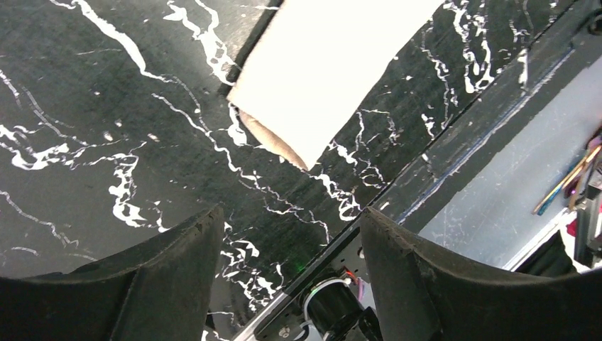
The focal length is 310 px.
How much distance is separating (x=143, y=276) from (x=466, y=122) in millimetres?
403

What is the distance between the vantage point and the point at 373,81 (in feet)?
0.851

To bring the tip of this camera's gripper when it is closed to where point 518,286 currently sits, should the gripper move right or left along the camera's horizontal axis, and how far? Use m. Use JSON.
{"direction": "right", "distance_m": 0.035}

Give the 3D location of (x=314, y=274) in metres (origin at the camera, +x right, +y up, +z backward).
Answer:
(0.024, -0.127, -0.386)

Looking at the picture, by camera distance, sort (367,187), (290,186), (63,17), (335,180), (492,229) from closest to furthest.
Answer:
1. (63,17)
2. (290,186)
3. (335,180)
4. (367,187)
5. (492,229)

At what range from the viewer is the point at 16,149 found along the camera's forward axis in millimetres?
191

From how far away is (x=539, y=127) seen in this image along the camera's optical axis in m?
0.462

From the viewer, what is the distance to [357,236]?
15.39 inches

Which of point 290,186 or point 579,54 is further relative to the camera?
point 579,54

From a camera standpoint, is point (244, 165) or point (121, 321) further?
point (244, 165)

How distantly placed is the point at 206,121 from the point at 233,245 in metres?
0.131

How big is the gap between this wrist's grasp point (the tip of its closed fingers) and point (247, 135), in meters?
0.123

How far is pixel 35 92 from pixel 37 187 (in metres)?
0.066

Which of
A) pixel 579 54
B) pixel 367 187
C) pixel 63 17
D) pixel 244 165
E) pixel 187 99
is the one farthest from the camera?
pixel 579 54

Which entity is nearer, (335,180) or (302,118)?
(302,118)

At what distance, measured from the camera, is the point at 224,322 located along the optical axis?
35.4 centimetres

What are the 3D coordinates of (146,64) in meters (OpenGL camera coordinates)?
(-0.098, 0.072, -0.200)

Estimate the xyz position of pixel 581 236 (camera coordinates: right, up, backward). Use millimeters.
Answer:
(776, -170, -824)

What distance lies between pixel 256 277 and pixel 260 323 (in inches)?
3.44

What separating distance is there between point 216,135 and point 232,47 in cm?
6.7

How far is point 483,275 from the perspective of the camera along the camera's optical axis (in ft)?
0.217

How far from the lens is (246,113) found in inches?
8.85

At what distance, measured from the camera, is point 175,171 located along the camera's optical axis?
24.3 centimetres

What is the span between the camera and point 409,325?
87mm

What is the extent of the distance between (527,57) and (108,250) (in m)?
0.499

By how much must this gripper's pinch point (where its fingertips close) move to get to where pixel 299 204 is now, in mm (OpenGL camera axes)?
(6, -15, -170)

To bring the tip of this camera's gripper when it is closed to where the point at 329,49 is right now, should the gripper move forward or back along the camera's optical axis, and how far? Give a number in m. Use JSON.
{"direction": "forward", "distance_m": 0.071}
